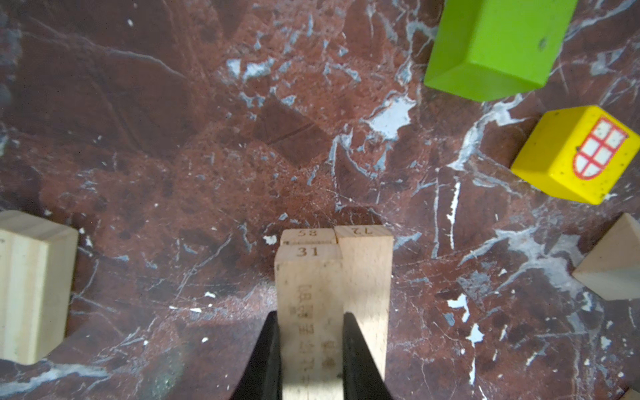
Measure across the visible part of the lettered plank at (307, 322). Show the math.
Actual size ≈ 2.4 cm
Edges: (278, 323), (342, 321)
Apparent size = √((342 − 278)² + (323 − 321)²) = 64 px
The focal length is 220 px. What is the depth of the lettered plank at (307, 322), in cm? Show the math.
Depth = focal length × actual size ÷ apparent size = 220 × 2.4 ÷ 64 = 8.2 cm
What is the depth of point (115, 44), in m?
0.091
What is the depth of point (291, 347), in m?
0.085
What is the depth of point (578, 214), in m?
0.117
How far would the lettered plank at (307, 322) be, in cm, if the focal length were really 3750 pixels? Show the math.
Depth = focal length × actual size ÷ apparent size = 3750 × 2.4 ÷ 64 = 140.6 cm
